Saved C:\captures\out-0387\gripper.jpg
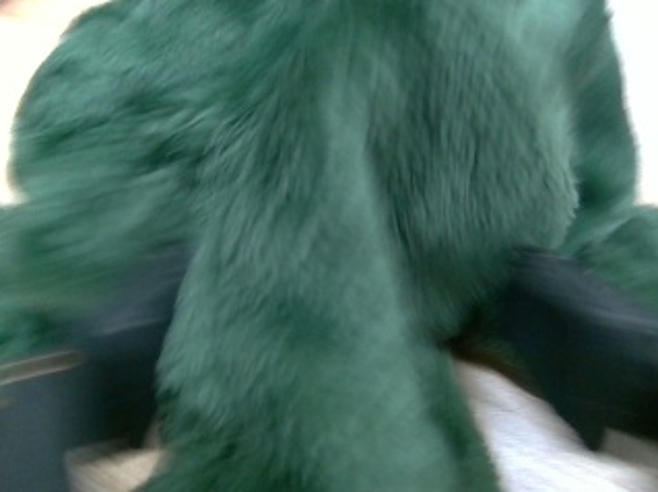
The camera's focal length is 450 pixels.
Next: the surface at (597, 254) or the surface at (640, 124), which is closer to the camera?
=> The surface at (597, 254) is nearer the lens.
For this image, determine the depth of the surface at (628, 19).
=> Close to 20 cm.
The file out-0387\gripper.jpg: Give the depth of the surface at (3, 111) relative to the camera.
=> That's 17 cm.
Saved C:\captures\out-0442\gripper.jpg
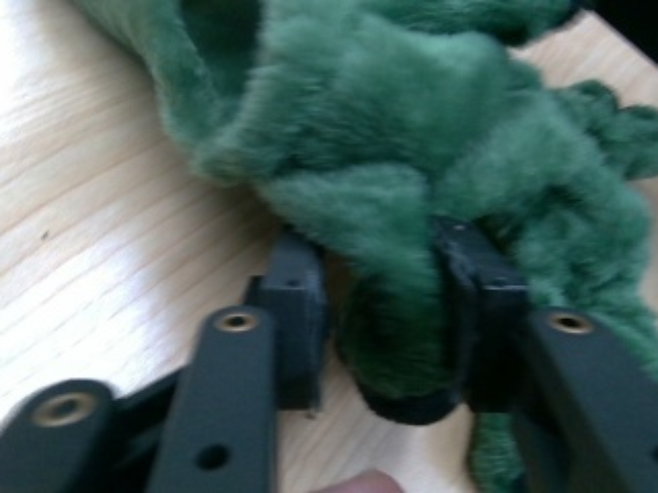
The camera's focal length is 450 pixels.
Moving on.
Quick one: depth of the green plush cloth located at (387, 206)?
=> The depth is 9 cm.
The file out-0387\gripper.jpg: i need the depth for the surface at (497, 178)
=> I'd say 8 cm.
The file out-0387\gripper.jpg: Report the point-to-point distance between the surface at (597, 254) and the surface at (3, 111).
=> Best guess: 22 cm.
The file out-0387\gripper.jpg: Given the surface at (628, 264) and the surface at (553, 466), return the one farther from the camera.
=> the surface at (628, 264)
